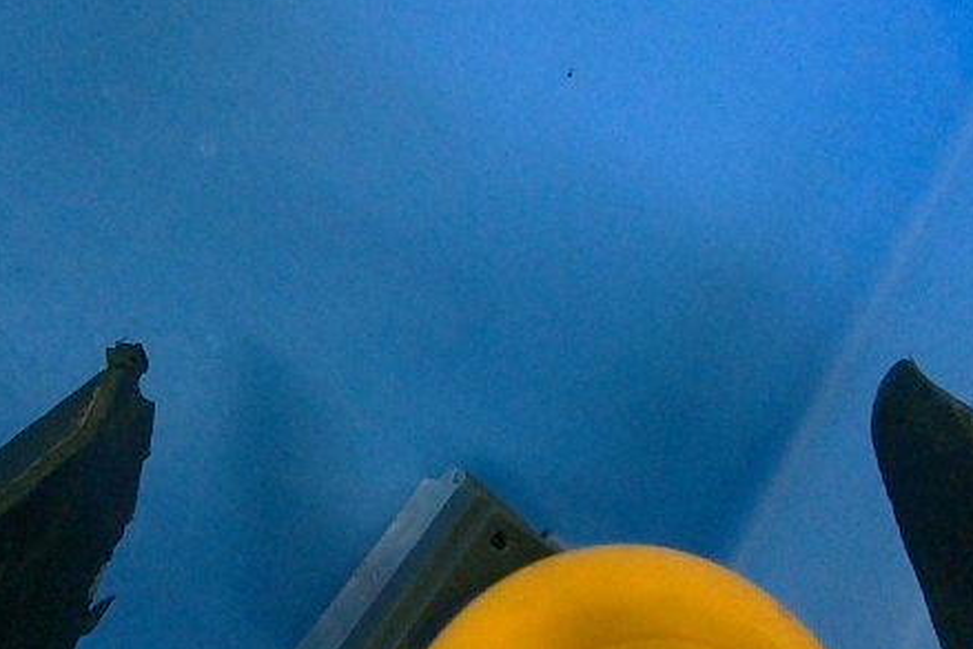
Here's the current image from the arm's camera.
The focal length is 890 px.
Right now, the yellow button at (628, 630) is 3.4 cm from the gripper tips.
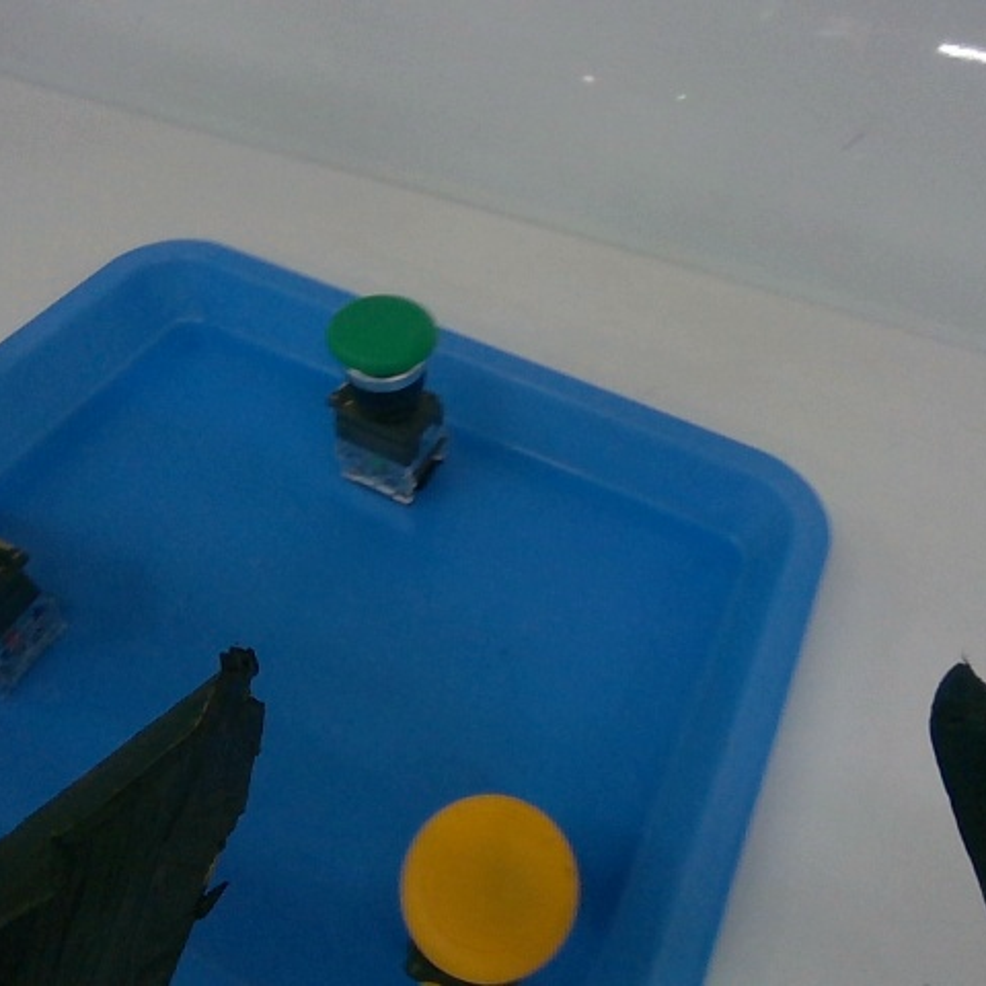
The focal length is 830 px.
Right now, the yellow button at (487, 888) is 9.7 cm from the gripper tips.
